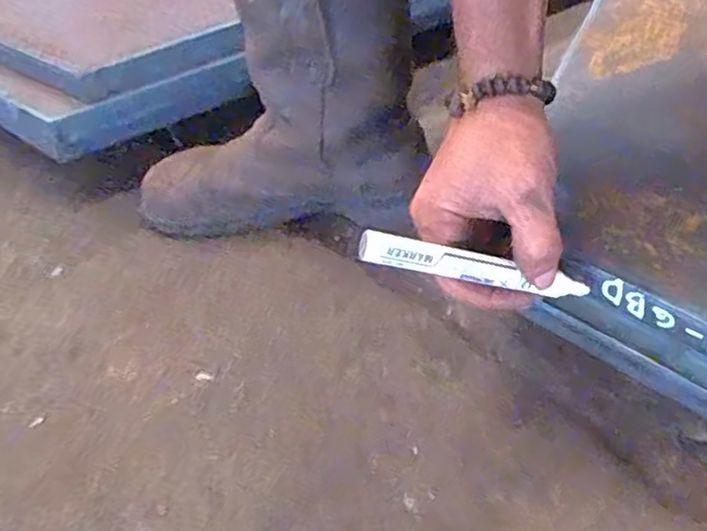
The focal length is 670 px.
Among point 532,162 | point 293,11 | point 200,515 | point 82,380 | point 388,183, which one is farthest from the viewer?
point 388,183

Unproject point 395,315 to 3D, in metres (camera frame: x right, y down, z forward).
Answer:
(0.035, 0.039, 0.518)

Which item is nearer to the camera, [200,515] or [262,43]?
[200,515]

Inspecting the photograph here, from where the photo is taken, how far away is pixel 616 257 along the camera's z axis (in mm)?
358

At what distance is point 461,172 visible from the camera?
33.8 cm

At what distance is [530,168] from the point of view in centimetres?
32.1

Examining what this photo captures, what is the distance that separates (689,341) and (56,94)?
0.957 metres

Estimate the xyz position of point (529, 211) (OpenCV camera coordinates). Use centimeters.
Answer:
(8.7, -2.7, 31.6)

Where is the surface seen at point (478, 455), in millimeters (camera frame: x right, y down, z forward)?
(80, 119, 411)

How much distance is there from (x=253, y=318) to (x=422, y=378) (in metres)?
0.149

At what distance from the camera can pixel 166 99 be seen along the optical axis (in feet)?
2.174

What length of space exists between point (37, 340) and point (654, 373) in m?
0.460

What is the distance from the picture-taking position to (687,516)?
1.189 feet

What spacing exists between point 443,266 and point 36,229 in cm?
48.0

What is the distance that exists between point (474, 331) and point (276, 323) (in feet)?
0.500

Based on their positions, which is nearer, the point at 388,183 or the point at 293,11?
the point at 293,11

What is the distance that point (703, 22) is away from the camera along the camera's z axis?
1.874 feet

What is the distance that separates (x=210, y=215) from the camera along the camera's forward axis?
603mm

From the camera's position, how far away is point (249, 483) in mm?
433

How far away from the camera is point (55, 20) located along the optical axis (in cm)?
120.2

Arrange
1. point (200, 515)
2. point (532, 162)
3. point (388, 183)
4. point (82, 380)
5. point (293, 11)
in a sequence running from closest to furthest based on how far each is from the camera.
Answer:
1. point (532, 162)
2. point (200, 515)
3. point (293, 11)
4. point (82, 380)
5. point (388, 183)

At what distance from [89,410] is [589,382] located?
34.6cm

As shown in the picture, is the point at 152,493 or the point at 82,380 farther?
the point at 82,380
